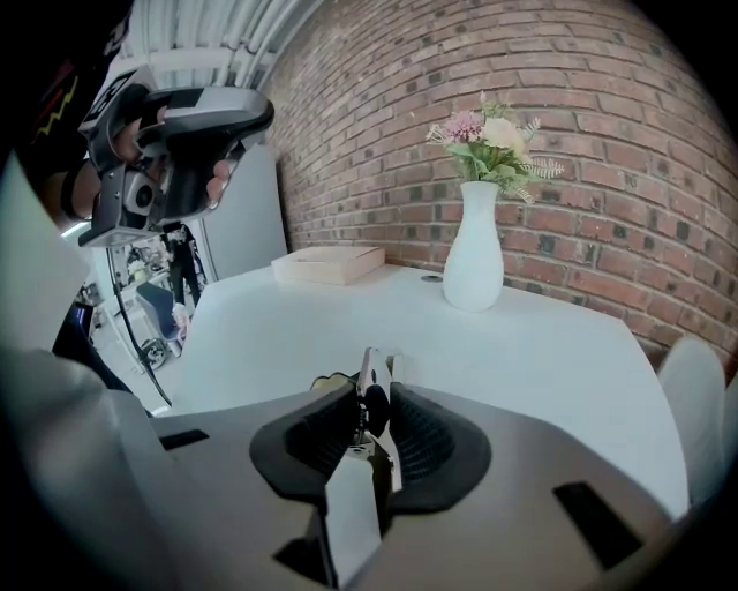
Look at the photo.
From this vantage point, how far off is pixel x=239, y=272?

Pixel x=239, y=272 sits 40.5 inches from the camera.

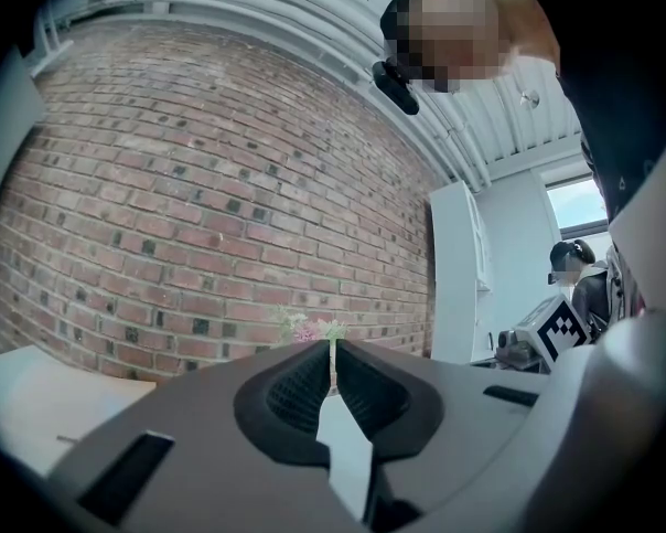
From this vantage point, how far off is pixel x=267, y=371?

Pixel x=267, y=371 sits 2.5 inches from the camera.

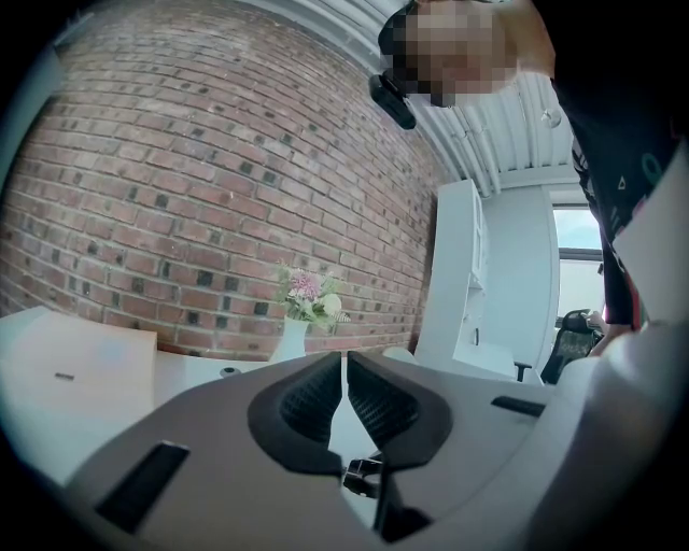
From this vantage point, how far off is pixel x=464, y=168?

Pixel x=464, y=168 sits 56.5 inches from the camera.

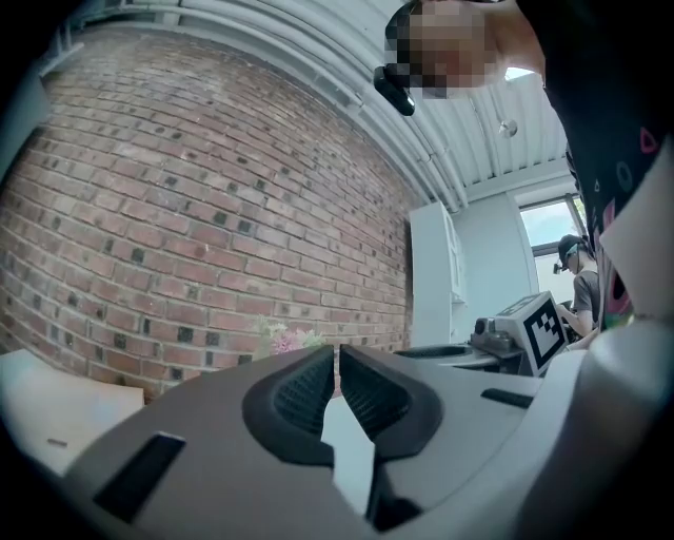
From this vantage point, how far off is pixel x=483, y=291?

Pixel x=483, y=291 sits 60.9 inches from the camera.

